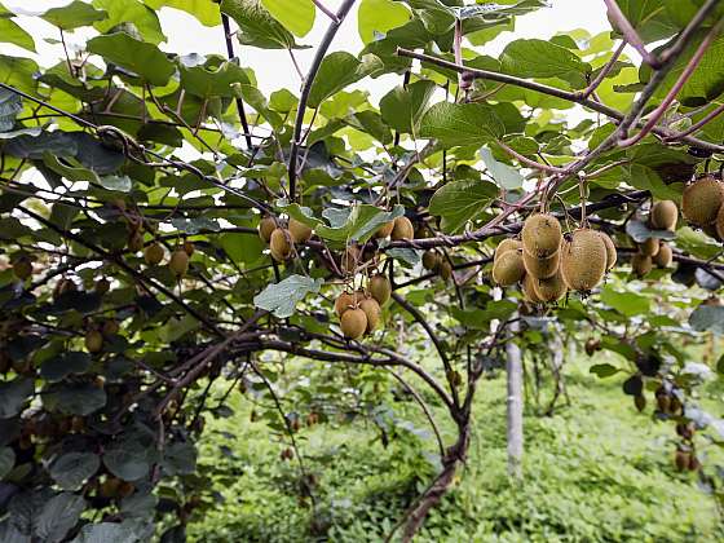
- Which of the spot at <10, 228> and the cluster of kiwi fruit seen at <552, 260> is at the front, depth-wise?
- The cluster of kiwi fruit seen at <552, 260>.
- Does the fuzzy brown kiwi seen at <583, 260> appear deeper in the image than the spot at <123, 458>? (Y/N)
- N.
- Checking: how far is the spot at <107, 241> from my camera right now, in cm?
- 133.0 cm.
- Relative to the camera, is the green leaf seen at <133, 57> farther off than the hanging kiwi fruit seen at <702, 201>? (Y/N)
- Y.
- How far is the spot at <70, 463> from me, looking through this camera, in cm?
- 135.2 cm.
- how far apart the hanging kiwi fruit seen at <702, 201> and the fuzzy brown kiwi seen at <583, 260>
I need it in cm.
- 14.3 cm.
